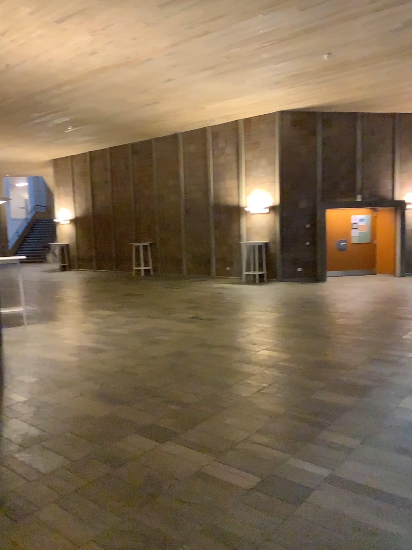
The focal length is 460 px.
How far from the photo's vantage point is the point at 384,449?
3.18 m

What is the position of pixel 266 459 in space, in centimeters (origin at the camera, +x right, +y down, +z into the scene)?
(41, 128, 306)

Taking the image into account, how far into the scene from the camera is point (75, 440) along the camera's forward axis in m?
3.40

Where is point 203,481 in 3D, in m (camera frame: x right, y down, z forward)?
(-0.01, 1.31, 2.81)

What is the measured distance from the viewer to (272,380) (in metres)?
4.63

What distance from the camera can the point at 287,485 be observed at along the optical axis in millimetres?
2748

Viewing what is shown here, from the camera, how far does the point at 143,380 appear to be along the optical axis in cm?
468

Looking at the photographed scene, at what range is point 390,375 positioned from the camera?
4684mm

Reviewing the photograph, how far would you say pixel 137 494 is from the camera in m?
2.70

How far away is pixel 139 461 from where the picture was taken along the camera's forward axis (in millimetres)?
3064

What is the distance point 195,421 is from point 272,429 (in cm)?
63

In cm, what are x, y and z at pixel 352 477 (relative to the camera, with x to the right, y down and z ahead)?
(91, 129, 284)

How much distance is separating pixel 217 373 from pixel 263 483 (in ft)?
6.83

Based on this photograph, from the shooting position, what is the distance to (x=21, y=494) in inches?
107
